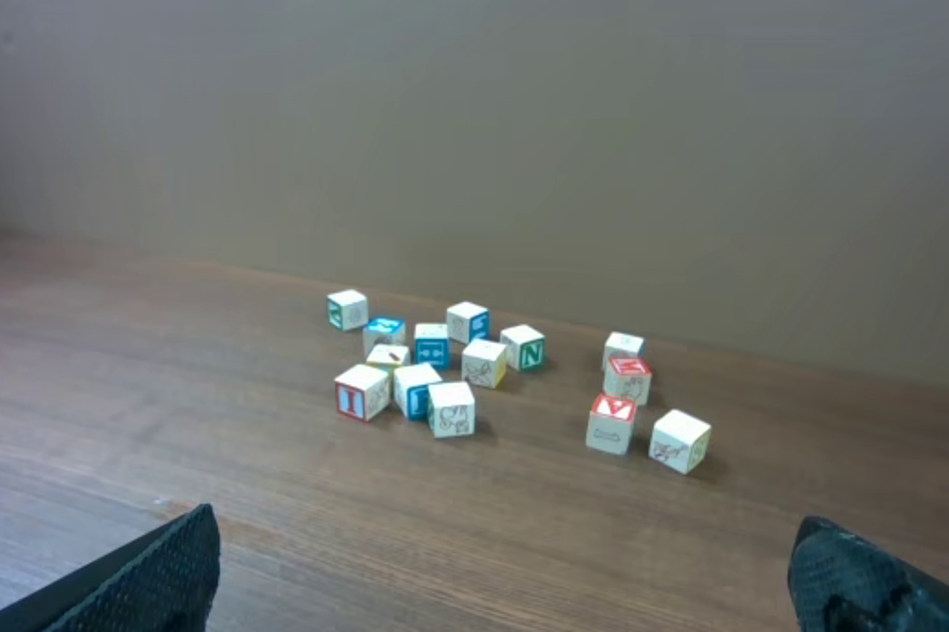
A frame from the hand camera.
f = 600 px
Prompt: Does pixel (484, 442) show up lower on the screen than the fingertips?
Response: No

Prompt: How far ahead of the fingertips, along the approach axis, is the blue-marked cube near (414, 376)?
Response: 33.6 centimeters

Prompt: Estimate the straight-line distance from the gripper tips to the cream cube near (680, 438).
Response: 34.4 centimeters

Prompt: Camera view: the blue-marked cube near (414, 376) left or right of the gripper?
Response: Left

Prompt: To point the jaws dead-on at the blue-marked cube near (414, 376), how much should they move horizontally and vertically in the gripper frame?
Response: 7.3 centimeters to the left, then 15.7 centimeters down

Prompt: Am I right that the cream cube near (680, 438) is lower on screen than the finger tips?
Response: No

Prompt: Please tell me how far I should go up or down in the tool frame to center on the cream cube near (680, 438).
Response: 17.1 centimeters down

